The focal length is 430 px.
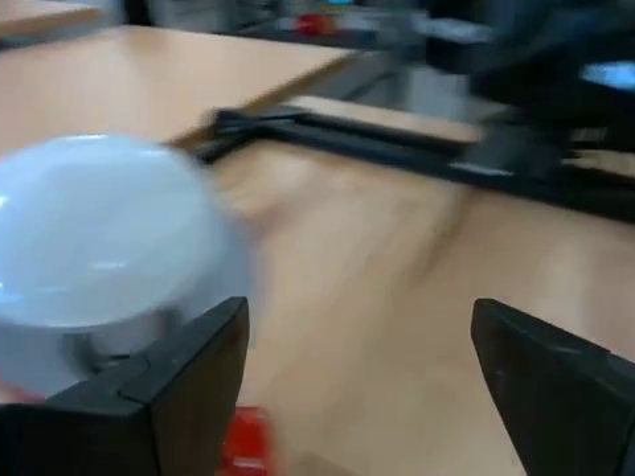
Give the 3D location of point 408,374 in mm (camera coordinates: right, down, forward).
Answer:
(61, 93, 288)

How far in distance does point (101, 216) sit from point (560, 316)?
0.324 meters

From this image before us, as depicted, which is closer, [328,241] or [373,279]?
[373,279]

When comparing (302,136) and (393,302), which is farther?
(302,136)

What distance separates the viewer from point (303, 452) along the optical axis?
24.7 cm

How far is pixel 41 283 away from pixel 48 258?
0.010 metres

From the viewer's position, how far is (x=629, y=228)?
42.0 centimetres

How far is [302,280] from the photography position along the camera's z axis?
366 millimetres

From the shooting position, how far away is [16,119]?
2.159ft

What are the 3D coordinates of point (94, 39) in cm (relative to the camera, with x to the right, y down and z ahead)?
(-58.3, -52.1, 112.4)

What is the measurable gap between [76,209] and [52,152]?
0.034 m

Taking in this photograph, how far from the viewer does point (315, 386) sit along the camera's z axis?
0.924 ft

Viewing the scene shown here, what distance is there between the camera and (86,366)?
0.154m

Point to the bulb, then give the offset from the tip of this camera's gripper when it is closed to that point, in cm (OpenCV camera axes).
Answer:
[84,270], offset (-9.7, -0.8, 4.7)

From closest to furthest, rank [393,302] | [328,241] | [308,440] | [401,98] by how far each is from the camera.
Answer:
[308,440] → [393,302] → [328,241] → [401,98]

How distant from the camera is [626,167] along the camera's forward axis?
0.487 metres

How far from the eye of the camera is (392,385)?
28.2cm

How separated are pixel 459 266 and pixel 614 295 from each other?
125 millimetres
